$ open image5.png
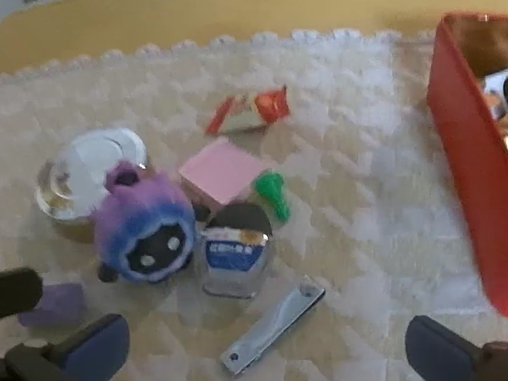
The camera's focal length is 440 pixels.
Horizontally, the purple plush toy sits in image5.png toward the left.
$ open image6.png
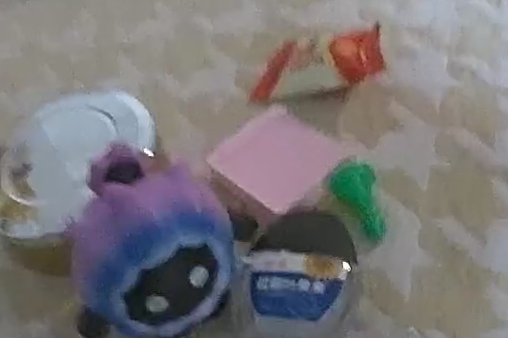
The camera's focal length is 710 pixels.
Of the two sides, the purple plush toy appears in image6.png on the left.
